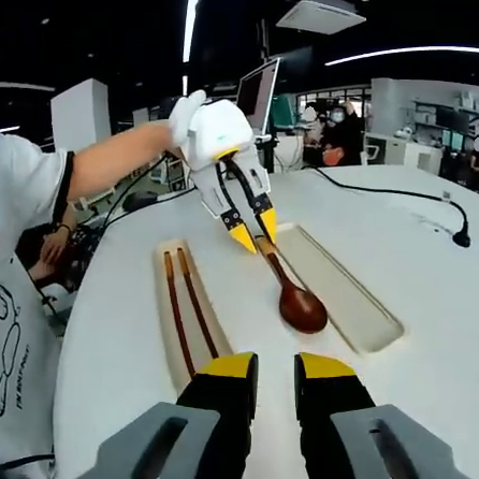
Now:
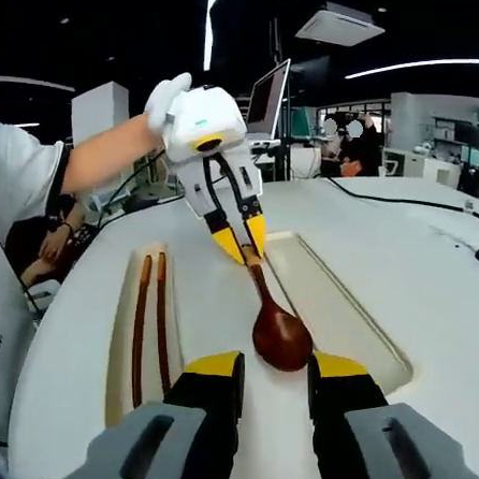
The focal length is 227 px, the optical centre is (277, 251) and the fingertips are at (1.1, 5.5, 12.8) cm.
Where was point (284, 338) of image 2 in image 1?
[305, 311]
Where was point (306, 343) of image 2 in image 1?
[322, 313]
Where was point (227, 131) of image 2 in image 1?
[243, 143]
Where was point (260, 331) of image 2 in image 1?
[287, 307]
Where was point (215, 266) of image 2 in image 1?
[231, 257]
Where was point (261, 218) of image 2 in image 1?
[272, 212]
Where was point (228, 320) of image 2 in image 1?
[256, 302]
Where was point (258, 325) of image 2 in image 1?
[284, 303]
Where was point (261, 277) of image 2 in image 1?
[277, 263]
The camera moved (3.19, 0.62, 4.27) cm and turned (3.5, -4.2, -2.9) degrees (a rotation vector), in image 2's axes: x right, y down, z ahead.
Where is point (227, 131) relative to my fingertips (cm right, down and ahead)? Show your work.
In image 1: (243, 143)
Lens distortion: too large to triangulate
Estimated depth ≈ 16.3 cm
Right of the camera ≈ -4.1 cm
Down from the camera ≈ -9.8 cm
Offset = (right, down, depth) - fingertips = (-4.1, -9.8, 16.3) - (1.1, 5.5, 12.8) = (-5.2, -15.3, 3.5) cm
Would the fingertips close on that exact spot? no
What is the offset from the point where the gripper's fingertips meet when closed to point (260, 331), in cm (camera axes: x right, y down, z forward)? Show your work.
In image 1: (287, 307)
Lens distortion: small
Without the rotation = (287, 307) rotated by (-3.5, 4.2, 2.9) degrees = (301, 323)
Shift in x = 301 - 260 = 41 px
Pixels from centre = 301 - 277 = 24 px
Depth = (focal length * move right - pixels from centre * move ahead) / shift = (227 * 3.19 - 24 * 4.27) / 41 = (724.13 - 102.48) / 41 = 621.65 / 41 = 15.2 cm
Right of the camera ≈ -1.2 cm
Down from the camera ≈ 5.6 cm
Offset = (right, down, depth) - fingertips = (-1.2, 5.6, 15.2) - (1.1, 5.5, 12.8) = (-2.3, 0.1, 2.4) cm
Would the fingertips close on that exact spot? no
